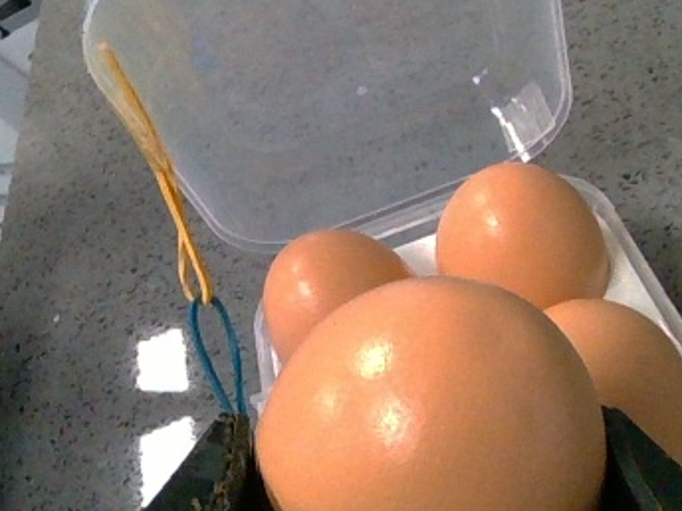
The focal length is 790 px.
Question: From the viewpoint of this shot, is point (50, 490) under 7 inches away?
Answer: No

Question: Between the egg near (425, 460) and point (585, 284), which is nearer the lens? Tell me briefly.
Answer: The egg near (425, 460) is nearer.

Question: i need the depth for point (581, 199)
[inches] Tell me briefly.
Answer: Looks like 7.6 inches.

Question: Of the two, point (651, 143) and point (369, 422), which is closest to the camera? Tell me briefly.
Answer: Point (369, 422).

